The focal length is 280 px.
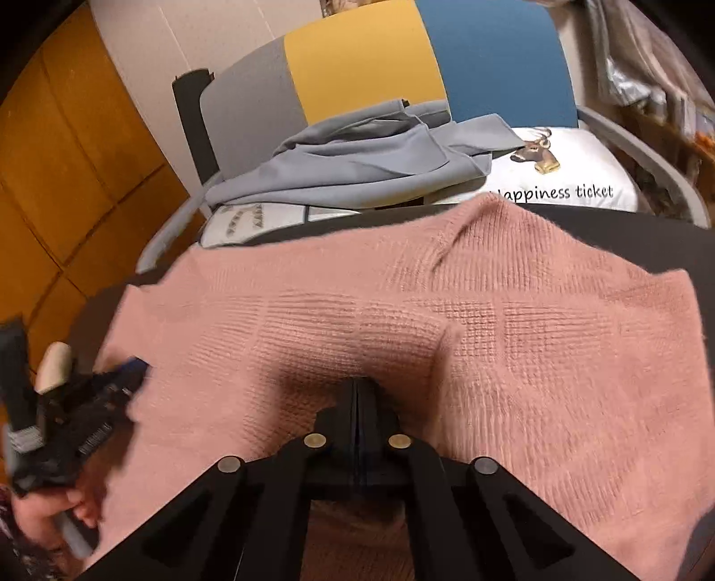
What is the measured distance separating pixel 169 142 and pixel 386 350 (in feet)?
5.007

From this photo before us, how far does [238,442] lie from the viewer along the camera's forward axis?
0.114 metres

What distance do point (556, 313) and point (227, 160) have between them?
0.981 metres

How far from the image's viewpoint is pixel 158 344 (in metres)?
0.192

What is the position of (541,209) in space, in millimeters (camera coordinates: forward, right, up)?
(189, 162, 91)

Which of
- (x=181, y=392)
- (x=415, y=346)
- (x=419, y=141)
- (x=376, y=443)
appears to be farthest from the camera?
(x=419, y=141)

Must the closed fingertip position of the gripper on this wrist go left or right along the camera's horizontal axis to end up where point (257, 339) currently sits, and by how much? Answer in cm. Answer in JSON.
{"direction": "left", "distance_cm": 5.5}

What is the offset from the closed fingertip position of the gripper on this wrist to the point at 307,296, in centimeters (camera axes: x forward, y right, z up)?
(1.0, -2.6, 4.5)

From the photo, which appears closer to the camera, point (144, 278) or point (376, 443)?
point (376, 443)

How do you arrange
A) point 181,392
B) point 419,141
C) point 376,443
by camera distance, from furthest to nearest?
1. point 419,141
2. point 181,392
3. point 376,443

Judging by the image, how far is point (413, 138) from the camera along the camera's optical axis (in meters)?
0.516

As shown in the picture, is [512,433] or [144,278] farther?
[144,278]

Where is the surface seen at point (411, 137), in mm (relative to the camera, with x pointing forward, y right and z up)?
(518, 123, 395)

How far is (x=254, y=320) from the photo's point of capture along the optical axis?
0.150m

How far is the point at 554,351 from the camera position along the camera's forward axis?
0.101 metres

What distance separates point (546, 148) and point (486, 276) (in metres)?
0.490

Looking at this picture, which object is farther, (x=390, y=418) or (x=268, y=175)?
(x=268, y=175)

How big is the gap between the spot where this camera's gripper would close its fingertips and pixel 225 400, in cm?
7.3

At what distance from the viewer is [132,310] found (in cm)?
24.0

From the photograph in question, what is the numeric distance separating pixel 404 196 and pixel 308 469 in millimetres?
464

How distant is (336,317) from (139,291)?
0.288m

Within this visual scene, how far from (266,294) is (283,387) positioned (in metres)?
0.059

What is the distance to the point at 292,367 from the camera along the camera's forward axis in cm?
12.7

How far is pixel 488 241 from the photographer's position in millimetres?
152

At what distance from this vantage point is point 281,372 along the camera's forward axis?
0.128m

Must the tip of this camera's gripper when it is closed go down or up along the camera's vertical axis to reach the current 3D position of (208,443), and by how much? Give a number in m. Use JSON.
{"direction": "down", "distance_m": 0.032}

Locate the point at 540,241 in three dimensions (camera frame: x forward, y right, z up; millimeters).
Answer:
(140, 115, 45)
